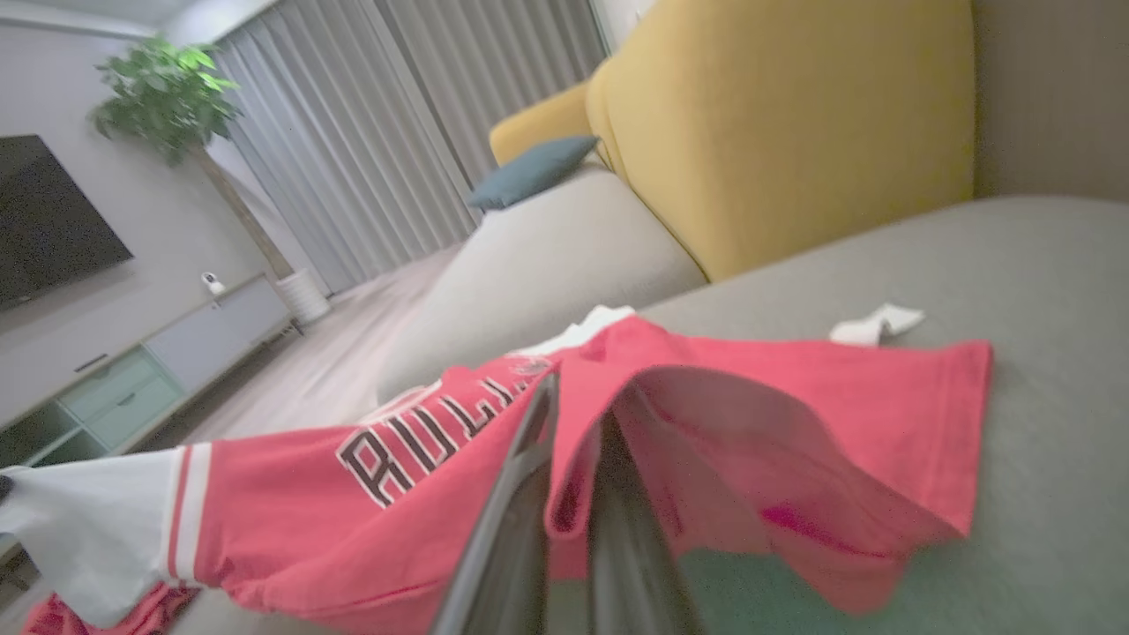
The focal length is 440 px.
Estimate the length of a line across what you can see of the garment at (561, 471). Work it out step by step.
Real span: about 38.9 cm
Endpoints: (172, 491), (978, 451)
Apparent span = sqrt((978 - 172)^2 + (491 - 451)^2) = 807 px
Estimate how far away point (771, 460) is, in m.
0.14
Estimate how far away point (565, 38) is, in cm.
314.6
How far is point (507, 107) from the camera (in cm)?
336.1
